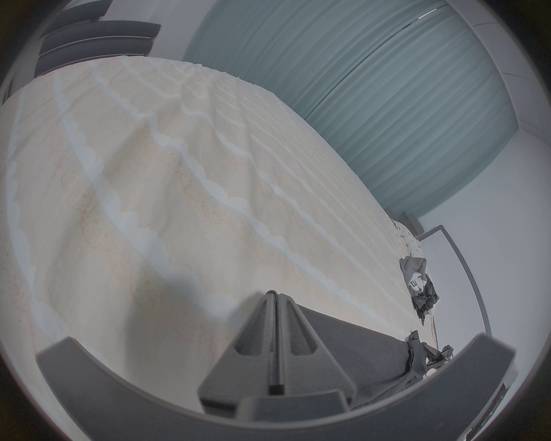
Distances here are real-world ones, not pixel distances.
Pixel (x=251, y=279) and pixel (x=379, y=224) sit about 69.6cm from each other.
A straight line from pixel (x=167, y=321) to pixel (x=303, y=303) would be 10.7cm long.
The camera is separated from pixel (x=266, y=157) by 22.1cm.
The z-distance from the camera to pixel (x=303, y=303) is 12.4cm.
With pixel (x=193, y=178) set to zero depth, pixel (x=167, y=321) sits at -5.3cm.
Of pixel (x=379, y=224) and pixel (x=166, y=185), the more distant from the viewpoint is pixel (x=379, y=224).
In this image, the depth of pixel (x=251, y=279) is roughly 10.7cm.
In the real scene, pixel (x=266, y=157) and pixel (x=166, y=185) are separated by 16.1cm, point to point.
